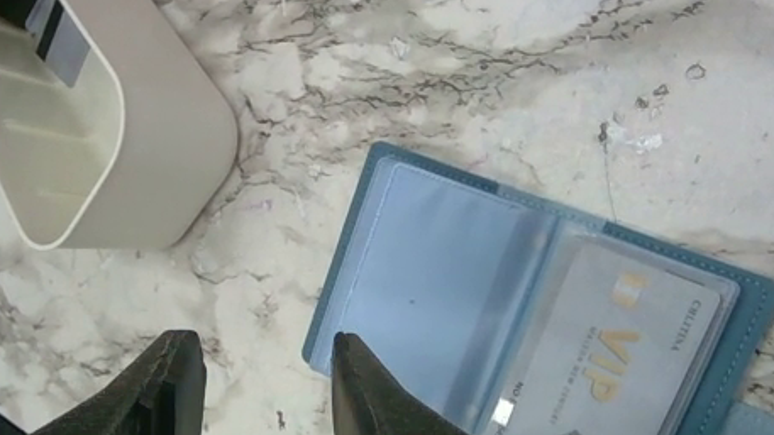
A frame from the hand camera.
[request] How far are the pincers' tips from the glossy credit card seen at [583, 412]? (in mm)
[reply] 160 mm.
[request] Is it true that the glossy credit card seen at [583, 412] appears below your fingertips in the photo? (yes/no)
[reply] Yes.
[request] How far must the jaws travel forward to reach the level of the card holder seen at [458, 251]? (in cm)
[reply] 10.2 cm.
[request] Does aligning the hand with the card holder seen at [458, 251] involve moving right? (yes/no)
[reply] Yes.
